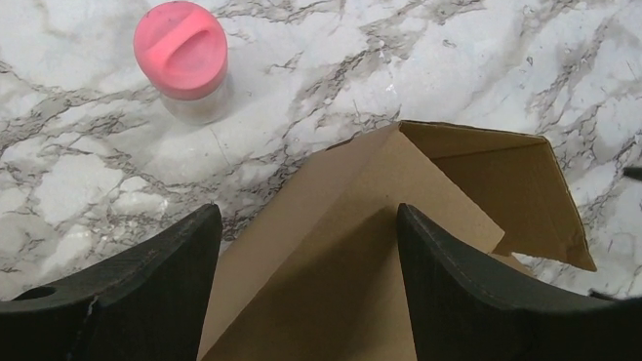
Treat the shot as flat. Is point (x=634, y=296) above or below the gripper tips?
below
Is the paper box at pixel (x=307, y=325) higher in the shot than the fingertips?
no
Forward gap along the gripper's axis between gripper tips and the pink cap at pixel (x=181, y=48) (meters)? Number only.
0.079
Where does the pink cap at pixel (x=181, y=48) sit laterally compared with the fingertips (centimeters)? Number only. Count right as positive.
-5.8
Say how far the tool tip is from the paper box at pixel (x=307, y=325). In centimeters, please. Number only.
3.7
